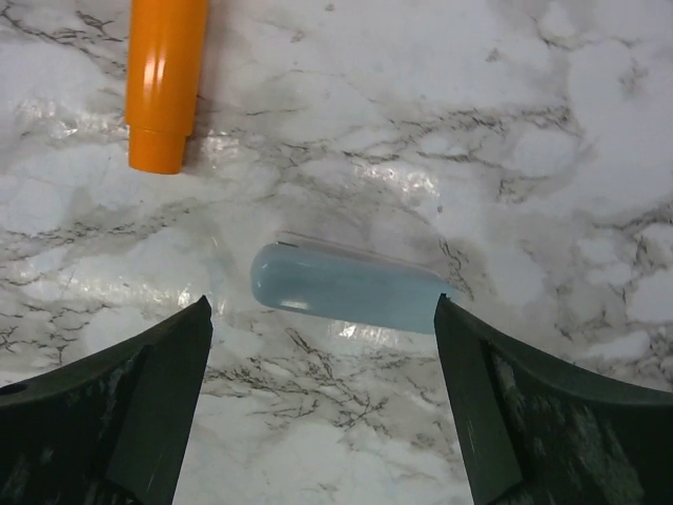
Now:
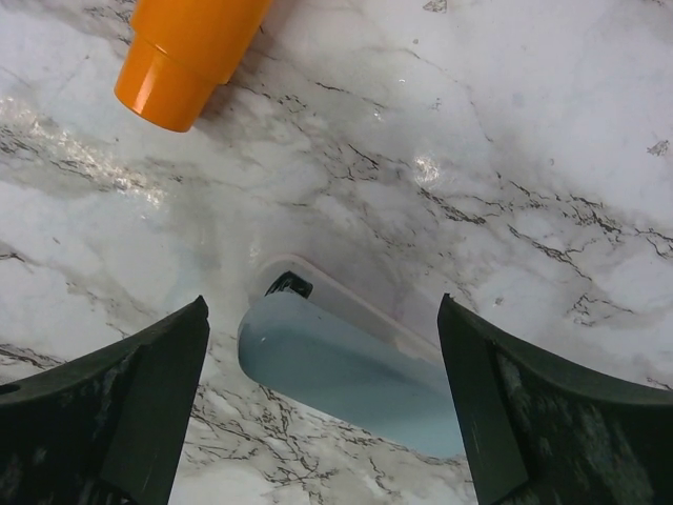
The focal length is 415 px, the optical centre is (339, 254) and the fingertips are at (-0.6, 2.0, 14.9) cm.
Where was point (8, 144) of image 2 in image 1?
[81, 231]
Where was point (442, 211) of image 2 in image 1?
[365, 161]
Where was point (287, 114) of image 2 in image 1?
[237, 141]
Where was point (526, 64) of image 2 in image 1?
[372, 45]
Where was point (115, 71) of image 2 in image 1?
[127, 157]
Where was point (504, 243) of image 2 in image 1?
[421, 165]
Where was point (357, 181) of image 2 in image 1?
[299, 165]
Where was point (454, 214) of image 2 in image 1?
[375, 159]
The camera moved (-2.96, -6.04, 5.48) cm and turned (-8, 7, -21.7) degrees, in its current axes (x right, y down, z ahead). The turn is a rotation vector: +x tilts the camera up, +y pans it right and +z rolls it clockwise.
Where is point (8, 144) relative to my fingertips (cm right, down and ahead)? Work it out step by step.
Same point in image 1: (81, 231)
Lens distortion: small
Corrected for the turn = (81, 231) rotated by (8, -7, 21.7) degrees = (37, 52)
Shift in y = 52 - 144 = -92 px
Pixels from centre = 52 - 254 = -202 px
Depth = (focal length * move down - pixels from centre * move ahead) / shift = (415 * (-6.04) - (-202) * 5.48) / (-92) = (-2506.6 - (-1106.96)) / (-92) = -1399.64 / (-92) = 15.2 cm
Right of the camera: about -12.3 cm
Down from the camera: about -4.1 cm
Offset = (right, down, depth) - fingertips = (-12.3, -4.1, 15.2) - (-0.6, 2.0, 14.9) = (-11.7, -6.1, 0.3) cm
Between the fingers? no
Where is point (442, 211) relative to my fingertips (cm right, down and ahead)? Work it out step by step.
Same point in image 1: (365, 161)
Lens distortion: small
Corrected for the turn = (365, 161) rotated by (8, -7, 21.7) degrees = (360, 107)
Shift in y = 107 - 211 = -104 px
Pixels from centre = 107 - 254 = -147 px
Depth = (focal length * move down - pixels from centre * move ahead) / shift = (415 * (-6.04) - (-147) * 5.48) / (-104) = (-2506.6 - (-805.56)) / (-104) = -1701.04 / (-104) = 16.4 cm
Right of the camera = (x - centre x) * depth / focal length = (442 - 339) * 16.4 / 415 = 4.1 cm
Down from the camera = (y - centre y) * depth / focal length = (211 - 254) * 16.4 / 415 = -1.7 cm
Offset = (right, down, depth) - fingertips = (4.1, -1.7, 16.4) - (-0.6, 2.0, 14.9) = (4.7, -3.7, 1.5) cm
Between the fingers? no
